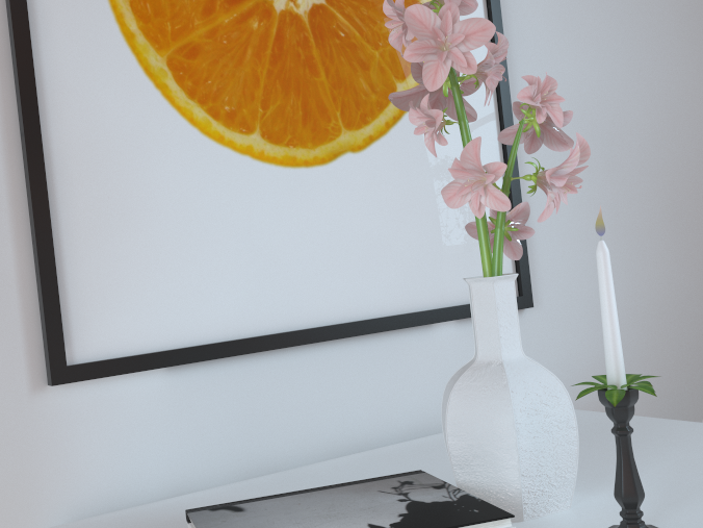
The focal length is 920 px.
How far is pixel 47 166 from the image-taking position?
1091 millimetres

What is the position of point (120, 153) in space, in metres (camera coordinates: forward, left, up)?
(1.15, 0.29, 0.14)

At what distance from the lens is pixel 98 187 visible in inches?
44.4

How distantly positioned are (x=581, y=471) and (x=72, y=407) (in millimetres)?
610

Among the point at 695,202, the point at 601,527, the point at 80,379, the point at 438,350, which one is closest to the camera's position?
the point at 601,527

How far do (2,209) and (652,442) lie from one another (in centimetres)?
86

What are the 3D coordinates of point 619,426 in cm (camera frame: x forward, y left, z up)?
(84, -24, -14)

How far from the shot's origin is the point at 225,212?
1.23 m

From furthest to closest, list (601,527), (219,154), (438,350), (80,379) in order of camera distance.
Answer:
(438,350), (219,154), (80,379), (601,527)

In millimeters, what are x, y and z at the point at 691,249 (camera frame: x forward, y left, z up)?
(1793, -633, 27)

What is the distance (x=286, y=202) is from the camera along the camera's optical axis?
1282 mm

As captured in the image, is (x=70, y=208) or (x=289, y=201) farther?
(x=289, y=201)

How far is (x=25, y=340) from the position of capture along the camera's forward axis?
107 cm

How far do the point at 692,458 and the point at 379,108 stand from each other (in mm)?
639

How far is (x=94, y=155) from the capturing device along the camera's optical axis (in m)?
1.13

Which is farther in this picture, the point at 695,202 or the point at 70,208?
the point at 695,202

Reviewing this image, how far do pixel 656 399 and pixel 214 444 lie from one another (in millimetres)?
885

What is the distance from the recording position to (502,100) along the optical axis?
1.52m

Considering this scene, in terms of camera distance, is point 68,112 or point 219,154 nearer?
point 68,112

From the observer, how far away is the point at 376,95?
1382mm

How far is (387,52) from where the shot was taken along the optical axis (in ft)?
4.59

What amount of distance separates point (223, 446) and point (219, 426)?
27mm

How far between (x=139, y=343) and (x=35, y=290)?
0.48 feet
